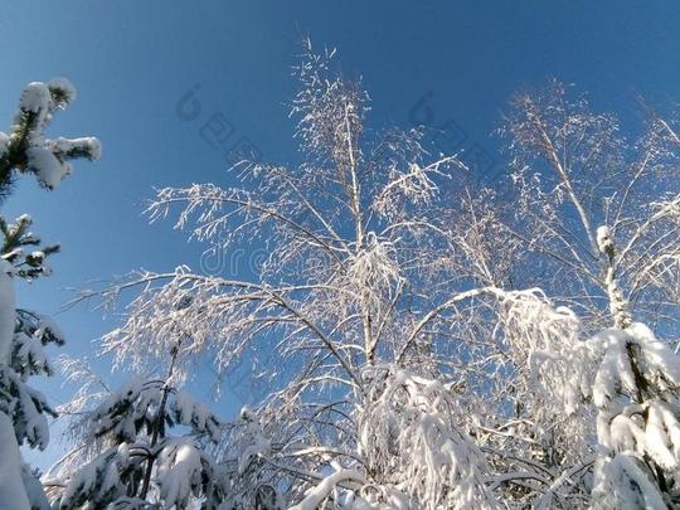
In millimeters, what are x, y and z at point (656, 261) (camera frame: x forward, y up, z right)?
(5778, -76, 3845)

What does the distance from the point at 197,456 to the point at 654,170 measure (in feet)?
27.6

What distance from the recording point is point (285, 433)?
454 centimetres

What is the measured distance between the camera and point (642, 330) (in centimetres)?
346

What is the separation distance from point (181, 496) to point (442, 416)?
2794 millimetres

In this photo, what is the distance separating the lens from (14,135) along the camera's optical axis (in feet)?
6.66

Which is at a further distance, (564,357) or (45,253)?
(45,253)

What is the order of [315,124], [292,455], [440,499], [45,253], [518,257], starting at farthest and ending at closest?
[518,257], [315,124], [45,253], [292,455], [440,499]

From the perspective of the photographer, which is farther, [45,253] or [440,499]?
[45,253]

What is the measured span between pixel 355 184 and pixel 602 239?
3.21 m

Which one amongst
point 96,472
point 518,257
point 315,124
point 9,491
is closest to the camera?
point 9,491

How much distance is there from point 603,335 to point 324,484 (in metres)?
2.28

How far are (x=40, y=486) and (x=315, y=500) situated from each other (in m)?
2.69

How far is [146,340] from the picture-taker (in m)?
4.52

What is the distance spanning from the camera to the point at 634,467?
299cm

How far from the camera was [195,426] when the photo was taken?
17.8 ft

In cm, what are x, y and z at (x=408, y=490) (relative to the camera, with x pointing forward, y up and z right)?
(312, -153, 45)

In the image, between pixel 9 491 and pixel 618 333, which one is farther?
pixel 618 333

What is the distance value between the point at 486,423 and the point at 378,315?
64.2 inches

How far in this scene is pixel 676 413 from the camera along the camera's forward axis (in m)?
3.31

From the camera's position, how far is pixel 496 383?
6.42 meters

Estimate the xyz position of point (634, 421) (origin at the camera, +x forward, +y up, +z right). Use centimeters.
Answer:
(340, -119, 210)

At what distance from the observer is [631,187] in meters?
7.97
